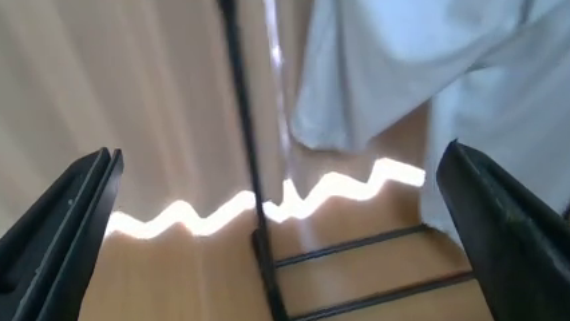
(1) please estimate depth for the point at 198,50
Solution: 851mm
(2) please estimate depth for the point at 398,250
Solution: 1061mm
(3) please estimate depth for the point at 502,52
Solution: 634mm
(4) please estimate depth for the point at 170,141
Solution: 979mm
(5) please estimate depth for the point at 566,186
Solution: 622mm
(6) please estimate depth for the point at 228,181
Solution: 1122mm
